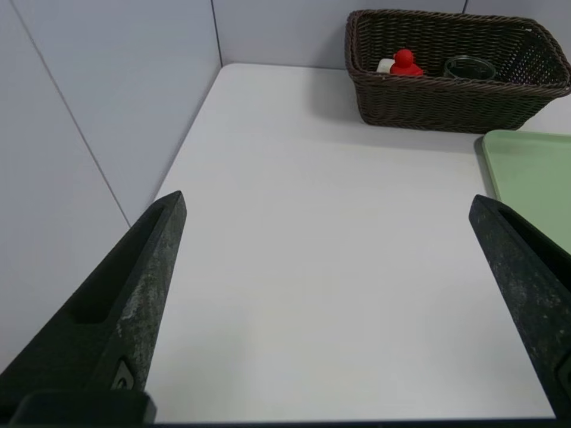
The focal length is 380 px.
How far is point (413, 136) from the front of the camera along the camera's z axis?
554mm

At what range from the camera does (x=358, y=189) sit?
1.595 ft

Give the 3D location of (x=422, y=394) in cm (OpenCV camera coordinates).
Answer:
(11.7, 15.5, 32.2)

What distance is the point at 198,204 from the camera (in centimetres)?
48.2

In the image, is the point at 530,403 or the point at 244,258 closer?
the point at 530,403

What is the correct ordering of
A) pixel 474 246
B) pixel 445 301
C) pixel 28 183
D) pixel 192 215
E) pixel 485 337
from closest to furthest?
pixel 28 183
pixel 485 337
pixel 445 301
pixel 474 246
pixel 192 215

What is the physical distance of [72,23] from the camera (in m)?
0.330

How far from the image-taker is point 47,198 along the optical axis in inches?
12.66

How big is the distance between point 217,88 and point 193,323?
0.427 m

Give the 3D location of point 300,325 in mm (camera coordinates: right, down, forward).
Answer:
(14, 107, 369)

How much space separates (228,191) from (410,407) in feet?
1.037

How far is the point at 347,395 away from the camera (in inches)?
12.79

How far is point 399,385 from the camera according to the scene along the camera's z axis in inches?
12.90

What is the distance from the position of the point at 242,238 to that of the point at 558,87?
42.7 cm

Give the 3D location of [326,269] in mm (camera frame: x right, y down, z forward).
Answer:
(45, 59, 410)

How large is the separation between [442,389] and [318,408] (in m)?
0.109

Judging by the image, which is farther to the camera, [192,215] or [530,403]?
[192,215]

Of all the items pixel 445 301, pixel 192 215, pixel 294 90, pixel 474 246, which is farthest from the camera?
pixel 294 90

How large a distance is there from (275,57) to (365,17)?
17.6 cm

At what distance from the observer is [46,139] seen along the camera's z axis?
314 mm

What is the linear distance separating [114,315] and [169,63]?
19.77 inches

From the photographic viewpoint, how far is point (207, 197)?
0.489 meters

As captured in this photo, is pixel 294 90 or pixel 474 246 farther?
pixel 294 90
